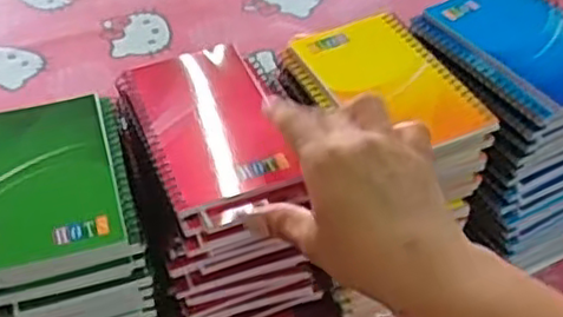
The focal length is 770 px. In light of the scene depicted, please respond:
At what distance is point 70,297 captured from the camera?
447 millimetres

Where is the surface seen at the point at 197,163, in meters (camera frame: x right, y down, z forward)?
(-0.049, 0.003, 0.450)

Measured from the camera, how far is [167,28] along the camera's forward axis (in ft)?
2.713

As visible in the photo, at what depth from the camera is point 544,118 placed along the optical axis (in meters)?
0.498

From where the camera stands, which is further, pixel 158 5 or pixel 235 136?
pixel 158 5

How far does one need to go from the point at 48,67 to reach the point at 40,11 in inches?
4.35

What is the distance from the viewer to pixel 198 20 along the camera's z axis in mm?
840

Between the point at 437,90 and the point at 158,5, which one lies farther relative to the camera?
the point at 158,5

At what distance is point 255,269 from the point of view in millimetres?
488

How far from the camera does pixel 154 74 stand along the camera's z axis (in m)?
0.505

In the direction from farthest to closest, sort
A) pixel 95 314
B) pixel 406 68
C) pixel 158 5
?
pixel 158 5 > pixel 406 68 > pixel 95 314

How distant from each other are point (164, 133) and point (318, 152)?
0.123 meters

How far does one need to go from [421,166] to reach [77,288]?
208 mm

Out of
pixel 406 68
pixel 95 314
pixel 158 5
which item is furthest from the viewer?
pixel 158 5

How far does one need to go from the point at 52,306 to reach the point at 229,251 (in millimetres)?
111

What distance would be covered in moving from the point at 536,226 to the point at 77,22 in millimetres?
525

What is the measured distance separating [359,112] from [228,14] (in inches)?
18.41

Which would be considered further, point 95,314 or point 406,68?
point 406,68

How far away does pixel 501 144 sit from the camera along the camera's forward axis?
1.714 feet

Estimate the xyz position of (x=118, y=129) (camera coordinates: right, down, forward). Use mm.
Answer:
(-104, -19, 487)

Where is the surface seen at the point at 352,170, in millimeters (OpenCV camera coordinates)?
(33, 6, 370)

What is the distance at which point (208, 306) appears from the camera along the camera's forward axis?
501 millimetres

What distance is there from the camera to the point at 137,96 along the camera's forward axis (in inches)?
19.20
